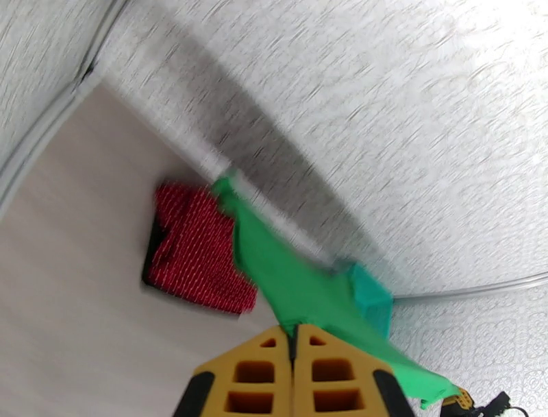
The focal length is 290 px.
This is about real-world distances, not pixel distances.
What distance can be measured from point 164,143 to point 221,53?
24.0 cm

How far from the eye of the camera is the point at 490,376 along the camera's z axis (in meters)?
0.611

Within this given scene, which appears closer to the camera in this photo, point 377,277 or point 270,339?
point 270,339

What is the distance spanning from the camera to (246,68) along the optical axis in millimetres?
388

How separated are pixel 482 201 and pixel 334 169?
0.323 meters

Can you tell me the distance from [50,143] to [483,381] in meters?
1.296

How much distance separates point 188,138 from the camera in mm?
532

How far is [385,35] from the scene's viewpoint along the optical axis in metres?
0.300

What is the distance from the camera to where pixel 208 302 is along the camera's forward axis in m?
0.505

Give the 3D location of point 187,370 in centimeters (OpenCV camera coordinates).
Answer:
(-18.8, 32.5, 45.9)

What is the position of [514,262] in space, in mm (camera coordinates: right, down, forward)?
(698, 181, 634)

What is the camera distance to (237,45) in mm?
358

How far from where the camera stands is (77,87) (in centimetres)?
38.8

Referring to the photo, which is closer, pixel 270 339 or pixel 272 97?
pixel 270 339

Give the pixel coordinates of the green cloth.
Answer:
(294, 280)

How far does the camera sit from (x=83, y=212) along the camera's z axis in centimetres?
38.0

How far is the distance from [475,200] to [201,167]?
579 millimetres

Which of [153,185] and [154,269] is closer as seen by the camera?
[154,269]
